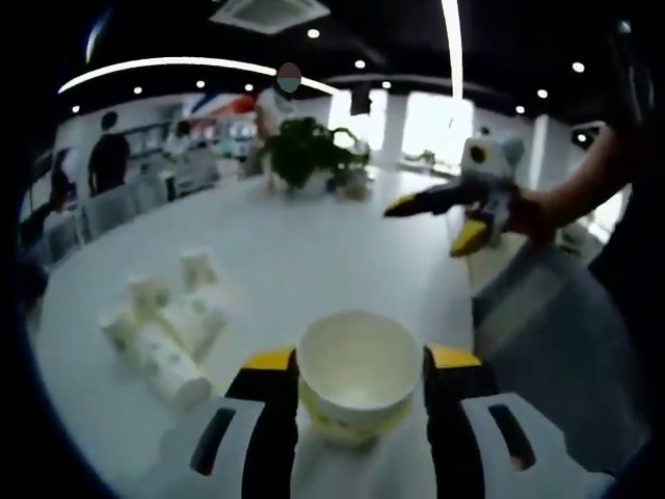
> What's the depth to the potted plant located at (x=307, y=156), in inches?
Roughly 26.9in from the viewpoint.
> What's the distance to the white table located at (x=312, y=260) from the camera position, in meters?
Its depth is about 0.409m.
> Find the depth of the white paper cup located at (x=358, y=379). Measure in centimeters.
9.0cm or so.
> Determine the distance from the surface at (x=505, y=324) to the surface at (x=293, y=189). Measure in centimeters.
About 81.1cm, straight-line.
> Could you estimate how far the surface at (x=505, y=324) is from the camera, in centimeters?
About 25.8cm.
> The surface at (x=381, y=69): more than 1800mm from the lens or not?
Yes.
